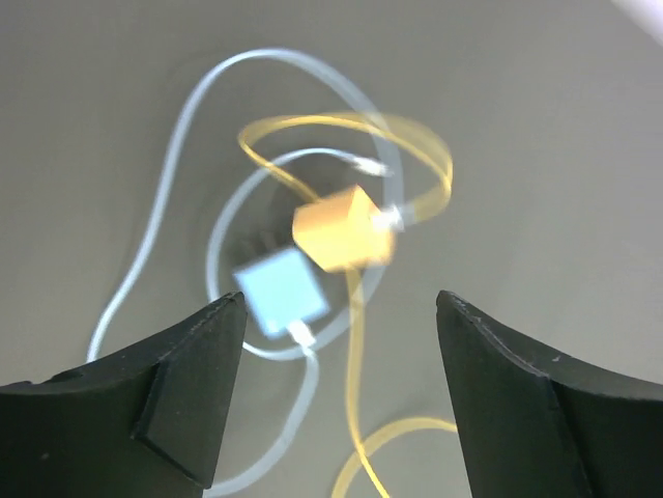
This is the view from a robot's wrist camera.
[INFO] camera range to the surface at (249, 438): 26 cm
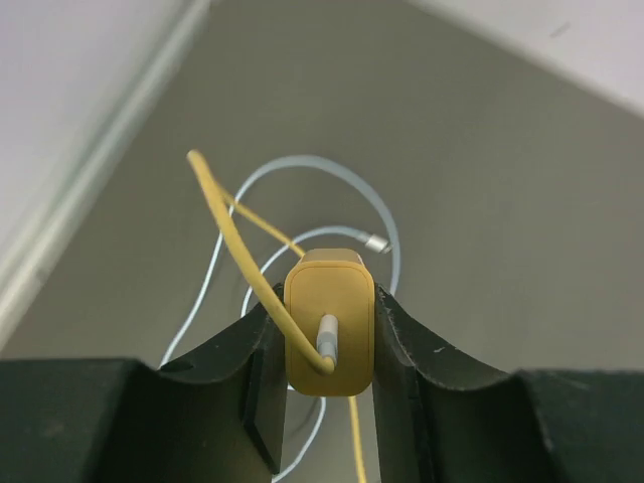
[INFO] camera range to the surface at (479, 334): 33 cm
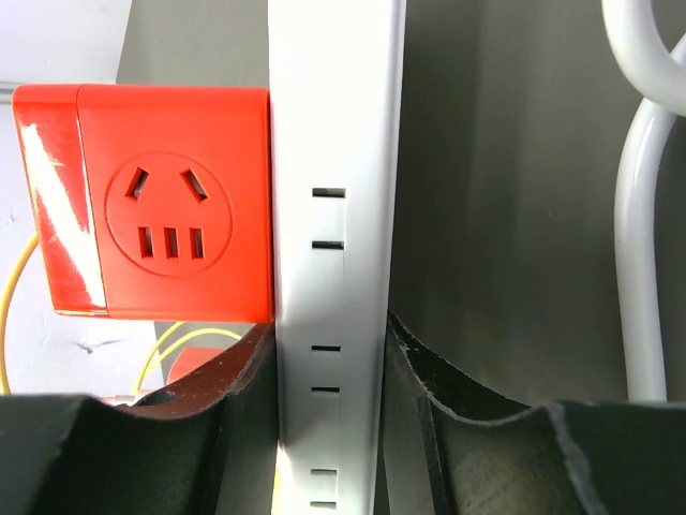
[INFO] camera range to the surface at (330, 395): 12 cm
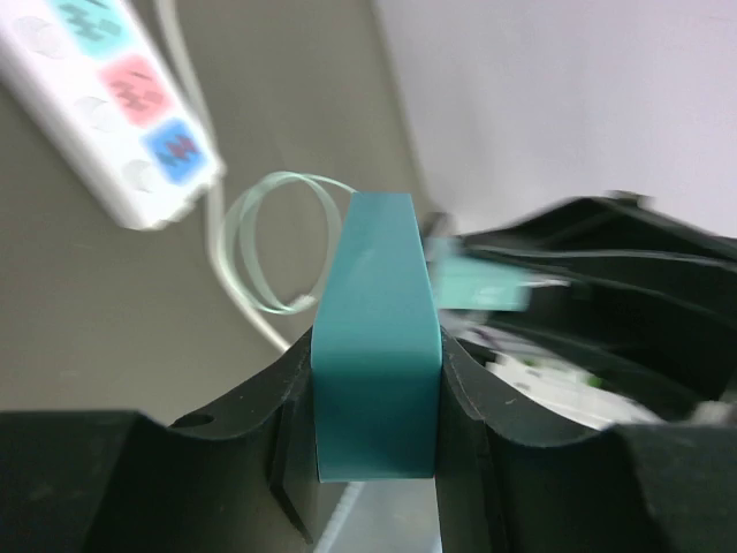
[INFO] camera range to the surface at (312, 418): 11 cm
